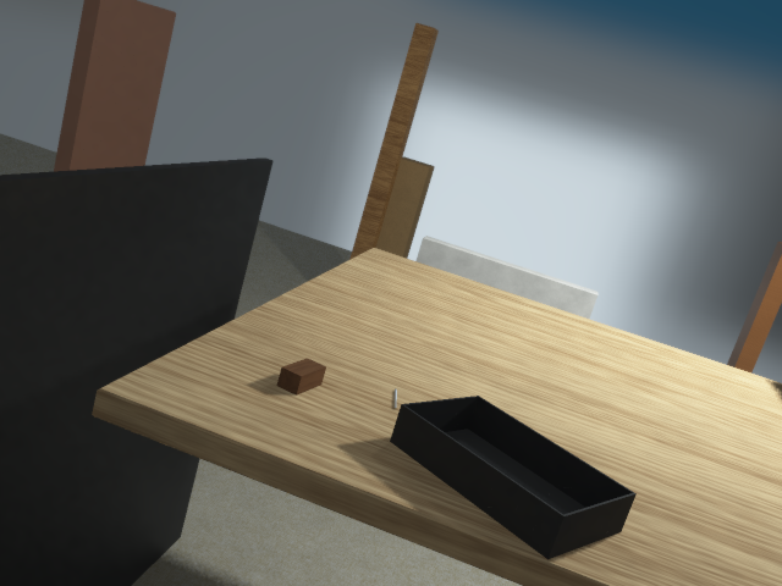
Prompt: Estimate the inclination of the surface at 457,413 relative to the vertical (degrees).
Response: 0 deg.

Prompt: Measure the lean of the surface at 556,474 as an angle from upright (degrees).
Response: 0 deg.

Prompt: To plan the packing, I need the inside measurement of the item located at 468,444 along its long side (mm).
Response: 202mm.

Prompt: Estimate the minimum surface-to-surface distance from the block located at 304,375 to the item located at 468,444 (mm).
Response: 118mm.

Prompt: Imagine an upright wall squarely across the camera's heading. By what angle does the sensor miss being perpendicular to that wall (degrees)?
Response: 76 deg.

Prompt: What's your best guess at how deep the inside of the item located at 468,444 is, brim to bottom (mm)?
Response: 40mm.

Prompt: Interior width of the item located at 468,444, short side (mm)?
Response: 119mm.

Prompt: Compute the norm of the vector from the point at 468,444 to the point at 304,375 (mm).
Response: 191mm.

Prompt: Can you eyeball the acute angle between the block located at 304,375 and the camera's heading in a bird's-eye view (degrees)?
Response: 22 deg.

